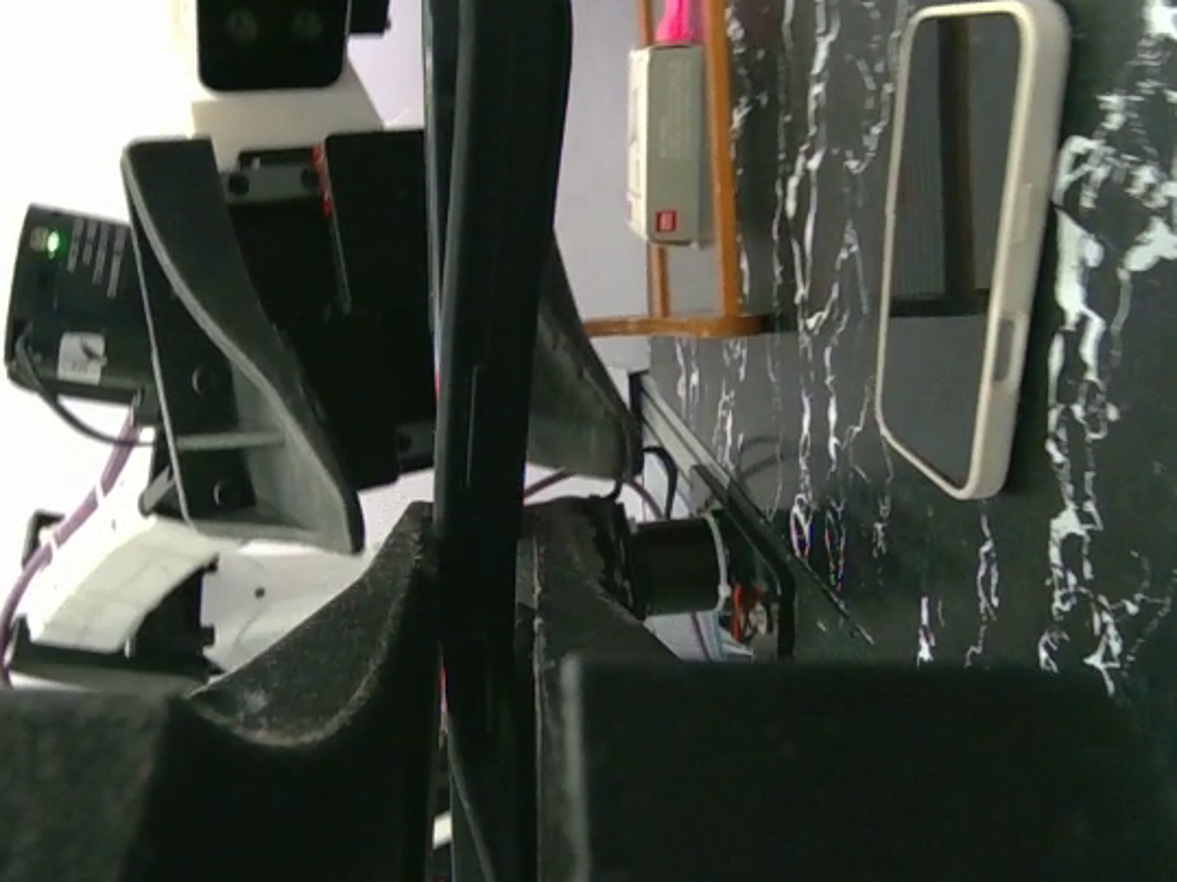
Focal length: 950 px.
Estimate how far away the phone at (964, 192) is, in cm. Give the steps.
True size: about 15.0 cm
Endpoints: (926, 474), (991, 2)
Size in the image = sqrt((991 - 926)^2 + (474 - 2)^2) = 476 px
Distance = focal length * true size / size in the image = 950 * 15.0 / 476 = 29.9 cm
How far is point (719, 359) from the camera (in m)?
0.623
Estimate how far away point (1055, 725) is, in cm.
3.4
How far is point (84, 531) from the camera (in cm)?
47.0
